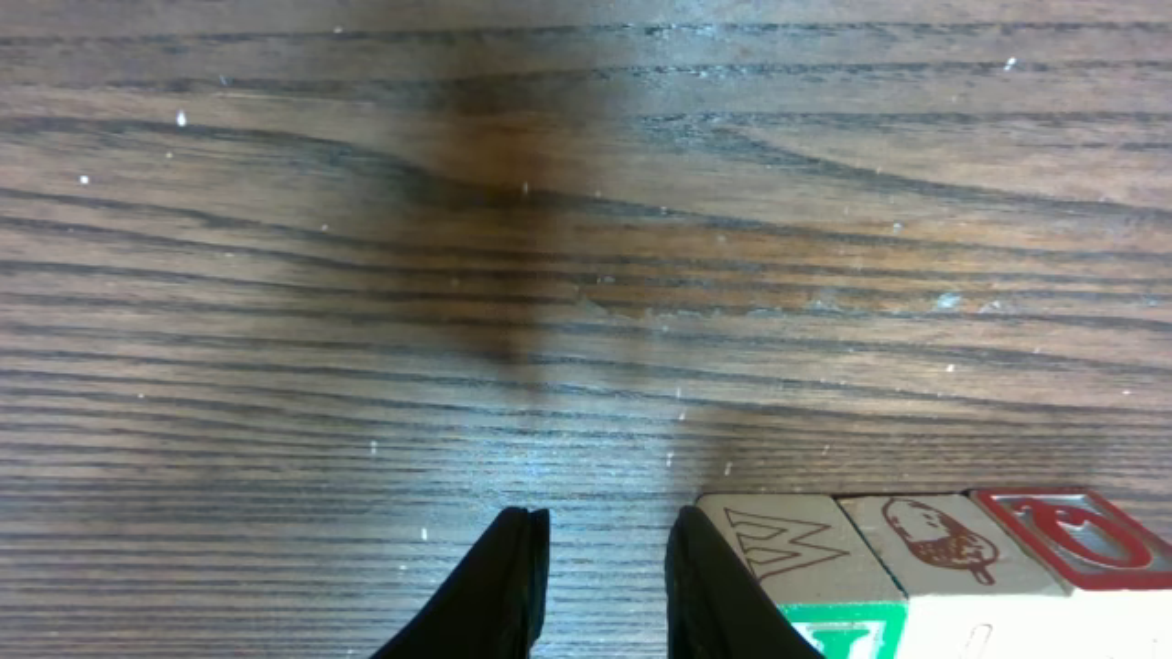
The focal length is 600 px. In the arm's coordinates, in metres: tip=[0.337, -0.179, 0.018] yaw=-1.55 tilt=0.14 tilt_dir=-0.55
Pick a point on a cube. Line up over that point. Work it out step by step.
Cube: at (795, 540)
Spot straight below the gripper: (573, 456)
Error right in the picture ~ 0.042 m
Error up in the picture ~ -0.011 m
Picture right, in the arm's axes = (cos(yaw), sin(yaw)) = (cos(-1.55), sin(-1.55)) = (0.021, -1.000)
Picture up, in the arm's axes = (-sin(yaw), cos(yaw)) = (1.000, 0.021)
Move = error right * picture right + error up * picture up = 0.042 * (0.021, -1.000) + (-0.011) * (1.000, 0.021) = (-0.010, -0.042) m
Goal = tip + move = (0.337, -0.179) + (-0.010, -0.042) = (0.327, -0.221) m
Distance to move = sqrt((-0.010)**2 + (-0.042)**2) = 0.043 m
Lined up already (within 0.02 m)? 0.043 >= 0.02, so no
